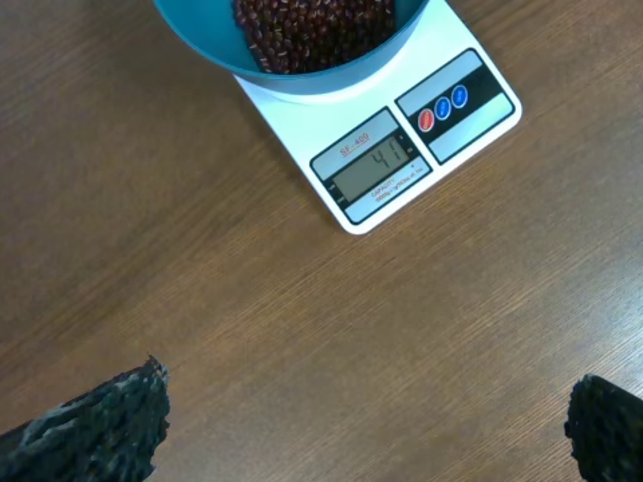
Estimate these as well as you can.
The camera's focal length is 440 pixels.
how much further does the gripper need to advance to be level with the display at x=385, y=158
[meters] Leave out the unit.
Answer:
0.226
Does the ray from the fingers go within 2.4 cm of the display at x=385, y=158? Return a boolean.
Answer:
True
